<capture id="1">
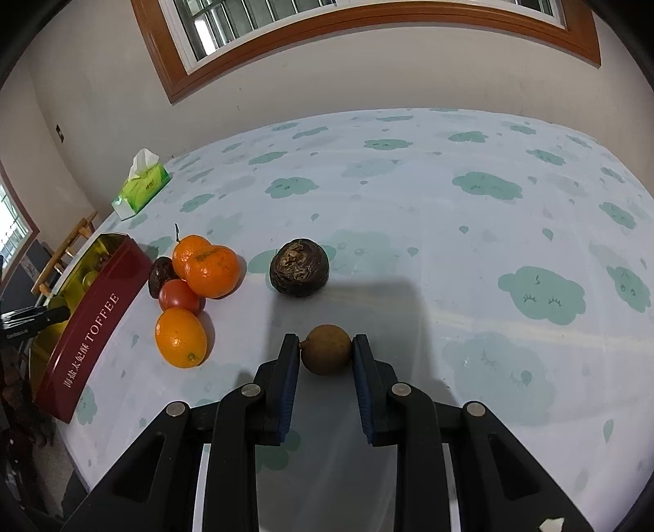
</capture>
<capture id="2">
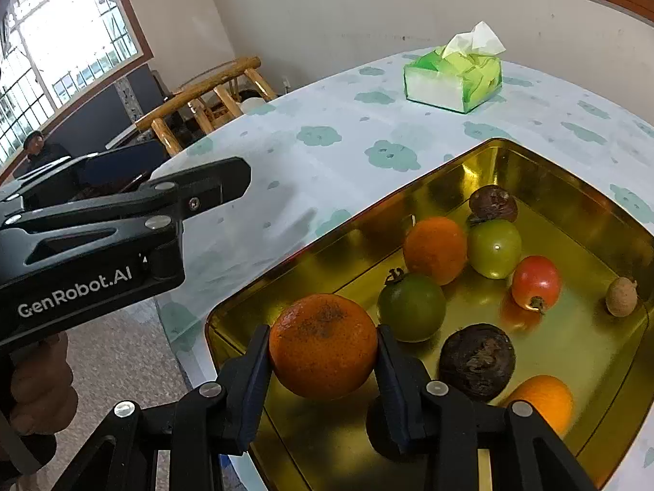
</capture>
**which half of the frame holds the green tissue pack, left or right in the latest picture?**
Right

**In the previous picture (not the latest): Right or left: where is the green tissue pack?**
Left

